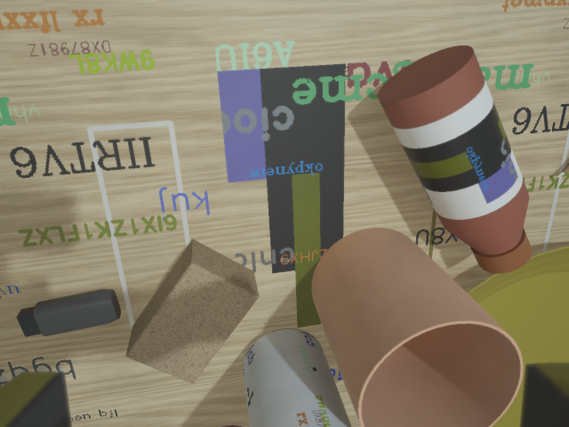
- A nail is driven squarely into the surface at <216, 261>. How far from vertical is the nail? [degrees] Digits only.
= 90
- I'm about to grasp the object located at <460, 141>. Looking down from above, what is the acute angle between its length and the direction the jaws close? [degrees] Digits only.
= 59
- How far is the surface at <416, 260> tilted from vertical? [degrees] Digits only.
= 1
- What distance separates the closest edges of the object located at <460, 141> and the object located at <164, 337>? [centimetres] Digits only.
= 10.5
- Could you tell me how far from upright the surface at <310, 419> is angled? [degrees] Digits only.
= 0
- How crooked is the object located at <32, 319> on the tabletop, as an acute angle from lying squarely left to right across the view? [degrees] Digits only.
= 7
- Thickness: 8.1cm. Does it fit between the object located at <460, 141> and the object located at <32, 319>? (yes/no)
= Yes
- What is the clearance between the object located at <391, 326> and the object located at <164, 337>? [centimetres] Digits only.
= 3.6
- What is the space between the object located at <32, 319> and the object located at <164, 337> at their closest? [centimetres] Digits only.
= 1.0
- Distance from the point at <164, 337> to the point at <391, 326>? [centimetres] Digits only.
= 12.0
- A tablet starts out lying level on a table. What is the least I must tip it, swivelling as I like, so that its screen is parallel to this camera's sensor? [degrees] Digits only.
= 25
